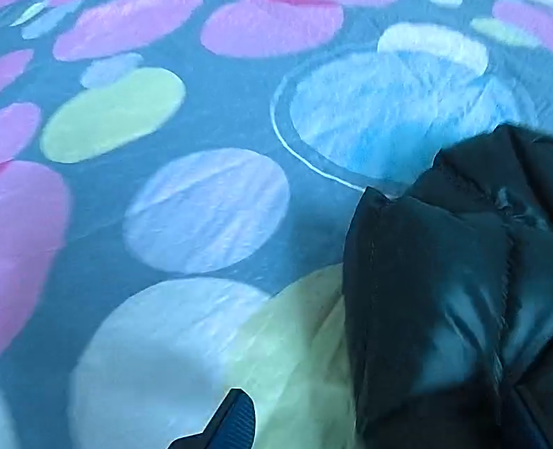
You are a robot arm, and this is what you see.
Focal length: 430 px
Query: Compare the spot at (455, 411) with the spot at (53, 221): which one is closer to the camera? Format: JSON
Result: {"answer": "spot at (455, 411)"}
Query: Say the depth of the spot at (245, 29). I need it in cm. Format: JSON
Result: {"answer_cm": 33.2}
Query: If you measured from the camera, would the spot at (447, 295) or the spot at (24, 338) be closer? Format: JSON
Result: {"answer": "spot at (447, 295)"}
